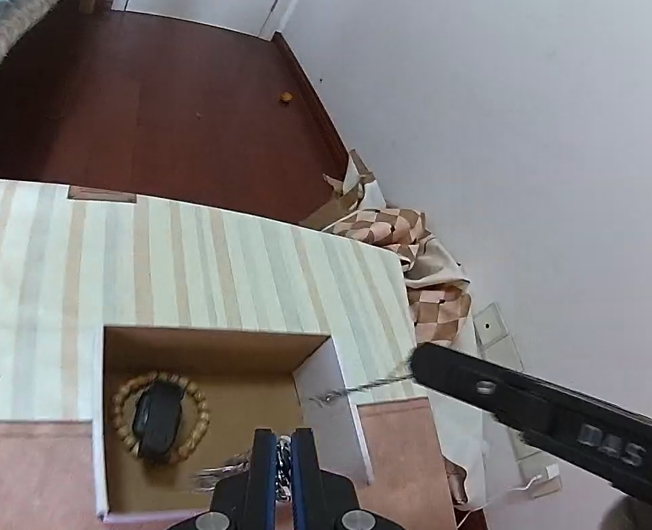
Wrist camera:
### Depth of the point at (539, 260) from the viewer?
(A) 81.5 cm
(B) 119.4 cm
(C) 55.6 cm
A

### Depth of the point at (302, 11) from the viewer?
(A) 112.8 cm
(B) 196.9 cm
B

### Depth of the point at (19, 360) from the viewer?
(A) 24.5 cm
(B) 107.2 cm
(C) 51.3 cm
A

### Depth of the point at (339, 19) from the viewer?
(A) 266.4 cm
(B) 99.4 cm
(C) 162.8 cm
C

